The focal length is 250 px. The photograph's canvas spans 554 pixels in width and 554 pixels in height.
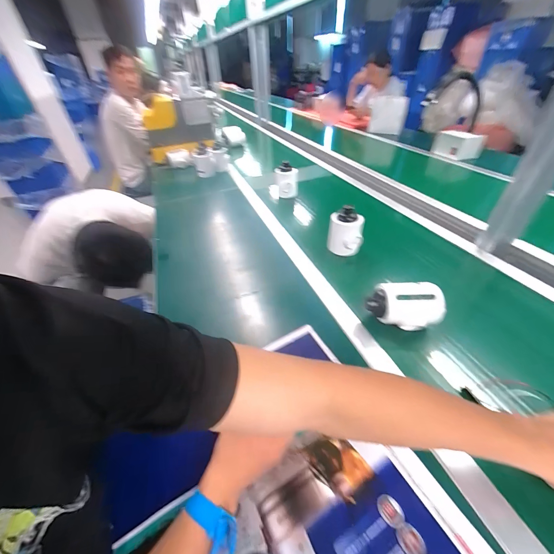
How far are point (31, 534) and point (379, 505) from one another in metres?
0.328

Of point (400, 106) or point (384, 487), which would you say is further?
point (400, 106)

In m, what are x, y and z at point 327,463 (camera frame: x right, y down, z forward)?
(0.066, 0.243, 0.325)

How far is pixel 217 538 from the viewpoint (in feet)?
0.830

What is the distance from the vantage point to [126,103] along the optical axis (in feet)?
4.855

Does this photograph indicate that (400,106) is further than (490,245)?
Yes

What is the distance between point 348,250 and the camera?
0.655m

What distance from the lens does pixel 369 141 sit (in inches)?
66.36

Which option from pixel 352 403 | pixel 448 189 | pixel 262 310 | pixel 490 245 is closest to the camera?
pixel 352 403

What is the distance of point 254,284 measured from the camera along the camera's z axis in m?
0.600

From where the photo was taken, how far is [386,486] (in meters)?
0.304

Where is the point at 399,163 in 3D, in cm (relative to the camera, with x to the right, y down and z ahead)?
(76.6, -70.9, 156.2)

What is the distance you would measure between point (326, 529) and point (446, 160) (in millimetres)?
1412

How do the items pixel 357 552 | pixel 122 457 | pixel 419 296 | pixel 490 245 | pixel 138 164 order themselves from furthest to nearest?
pixel 138 164, pixel 490 245, pixel 419 296, pixel 122 457, pixel 357 552

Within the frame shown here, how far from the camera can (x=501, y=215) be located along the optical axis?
1.916ft

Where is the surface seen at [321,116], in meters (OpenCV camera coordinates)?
(0.425, -1.541, 2.392)

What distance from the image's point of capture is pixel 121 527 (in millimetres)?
290

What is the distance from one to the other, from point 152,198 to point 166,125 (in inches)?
23.15

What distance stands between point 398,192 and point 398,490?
3.222ft

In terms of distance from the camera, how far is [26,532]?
0.181 meters

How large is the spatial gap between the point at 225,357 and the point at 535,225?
0.823 m

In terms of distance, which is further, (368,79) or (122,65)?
(368,79)

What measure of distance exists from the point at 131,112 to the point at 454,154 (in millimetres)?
1761
